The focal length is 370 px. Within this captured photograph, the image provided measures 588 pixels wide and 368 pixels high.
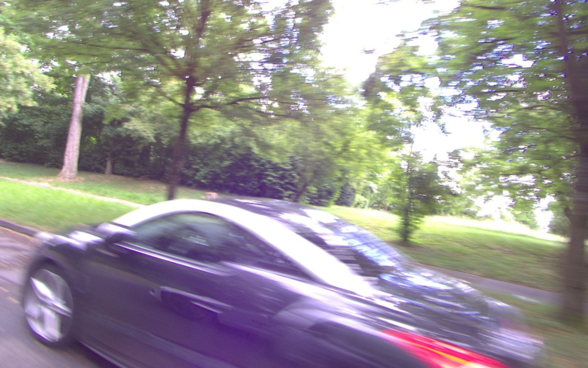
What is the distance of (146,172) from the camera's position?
69.3 ft

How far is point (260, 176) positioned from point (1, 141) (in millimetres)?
19222

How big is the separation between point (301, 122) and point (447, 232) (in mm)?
8609

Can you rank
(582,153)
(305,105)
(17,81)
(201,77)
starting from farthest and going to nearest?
(17,81), (305,105), (201,77), (582,153)

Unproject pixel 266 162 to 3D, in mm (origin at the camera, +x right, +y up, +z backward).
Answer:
(-1296, 957, -17507)

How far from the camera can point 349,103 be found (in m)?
7.79

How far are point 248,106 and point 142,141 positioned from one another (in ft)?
42.6

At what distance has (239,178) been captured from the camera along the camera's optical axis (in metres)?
18.7

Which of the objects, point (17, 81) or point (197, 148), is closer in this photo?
point (17, 81)

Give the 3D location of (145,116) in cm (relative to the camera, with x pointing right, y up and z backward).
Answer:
(-732, 321, -1822)

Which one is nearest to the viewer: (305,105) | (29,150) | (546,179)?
(305,105)

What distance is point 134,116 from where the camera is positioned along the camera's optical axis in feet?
69.1

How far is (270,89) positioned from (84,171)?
2182 centimetres

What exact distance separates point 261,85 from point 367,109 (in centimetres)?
925

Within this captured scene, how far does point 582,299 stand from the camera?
177 inches

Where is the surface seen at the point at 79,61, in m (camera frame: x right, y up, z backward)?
(-5.31, 2.90, -9.15)

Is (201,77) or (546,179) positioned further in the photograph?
(546,179)

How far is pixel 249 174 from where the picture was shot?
18.1 m

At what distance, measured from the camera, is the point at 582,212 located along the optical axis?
4613 mm

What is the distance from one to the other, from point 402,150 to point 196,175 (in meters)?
11.9

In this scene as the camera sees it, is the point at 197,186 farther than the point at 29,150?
No

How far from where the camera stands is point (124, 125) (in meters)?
20.9

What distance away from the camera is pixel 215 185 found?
1928cm
